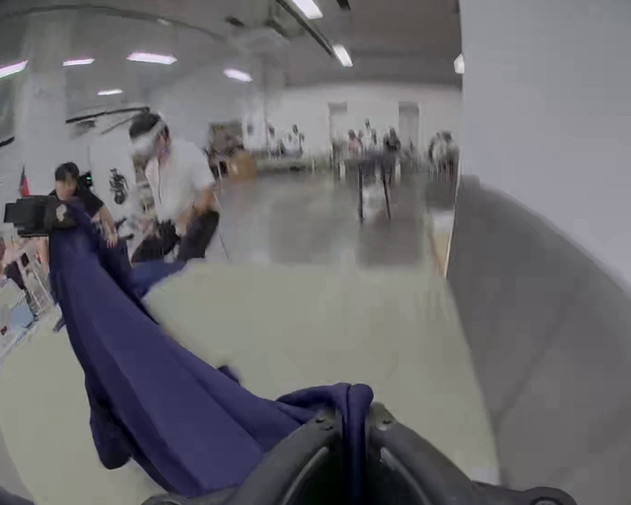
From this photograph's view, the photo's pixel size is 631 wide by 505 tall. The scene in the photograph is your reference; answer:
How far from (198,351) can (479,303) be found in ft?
2.493

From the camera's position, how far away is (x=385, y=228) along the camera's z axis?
3018 millimetres

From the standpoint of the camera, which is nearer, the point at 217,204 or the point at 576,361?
the point at 576,361

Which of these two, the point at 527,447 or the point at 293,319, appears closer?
the point at 527,447

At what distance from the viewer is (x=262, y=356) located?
62.9 centimetres

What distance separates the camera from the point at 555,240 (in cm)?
26.7

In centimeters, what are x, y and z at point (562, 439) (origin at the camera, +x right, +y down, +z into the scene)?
(29.7, 22.0, 15.5)

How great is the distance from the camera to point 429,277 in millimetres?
909

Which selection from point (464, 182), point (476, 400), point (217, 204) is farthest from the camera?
point (217, 204)

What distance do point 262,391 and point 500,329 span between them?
53.2 centimetres

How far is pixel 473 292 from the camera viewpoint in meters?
0.595

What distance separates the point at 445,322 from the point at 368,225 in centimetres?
252.4

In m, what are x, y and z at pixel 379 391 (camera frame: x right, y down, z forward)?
(0.133, 0.301, 0.495)

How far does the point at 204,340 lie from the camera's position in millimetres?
698

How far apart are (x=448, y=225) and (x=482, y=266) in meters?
2.621

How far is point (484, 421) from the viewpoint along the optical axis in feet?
1.231

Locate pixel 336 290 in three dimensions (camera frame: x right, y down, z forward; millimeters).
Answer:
(73, 129, 882)

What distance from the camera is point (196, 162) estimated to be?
1389mm

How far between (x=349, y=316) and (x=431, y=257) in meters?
1.756

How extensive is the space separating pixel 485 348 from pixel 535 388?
0.734ft

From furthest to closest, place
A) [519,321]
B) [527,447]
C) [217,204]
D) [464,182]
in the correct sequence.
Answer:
1. [217,204]
2. [464,182]
3. [519,321]
4. [527,447]

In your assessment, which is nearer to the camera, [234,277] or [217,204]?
[234,277]

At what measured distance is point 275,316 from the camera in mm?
778
